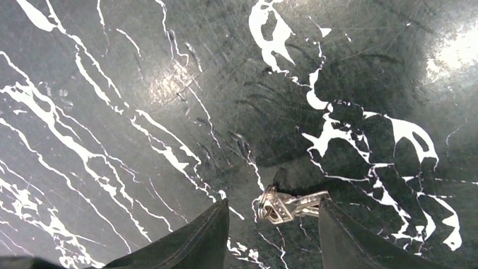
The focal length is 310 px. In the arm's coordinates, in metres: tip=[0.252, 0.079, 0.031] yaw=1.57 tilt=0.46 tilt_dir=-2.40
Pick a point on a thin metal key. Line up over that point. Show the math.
Thin metal key: pixel (281, 206)
Spot straight below the gripper: (273, 181)
Gap right in the picture ≈ 0.006 m
Gap up in the picture ≈ -0.012 m
Picture right, in the arm's axes = (cos(yaw), sin(yaw)) = (cos(1.57), sin(1.57)) = (0.001, 1.000)
Picture up, in the arm's axes = (-sin(yaw), cos(yaw)) = (-1.000, 0.001)
Move = gap right · picture right + gap up · picture up = 0.006 · (0.001, 1.000) + (-0.012) · (-1.000, 0.001) = (0.012, 0.006) m
New position = tip + move = (0.252, 0.079) + (0.012, 0.006) = (0.264, 0.085) m
Length of the move = √(0.012² + 0.006²) = 0.013 m
Lined up to begin with (within 0.02 m)? 0.013 < 0.02, so yes
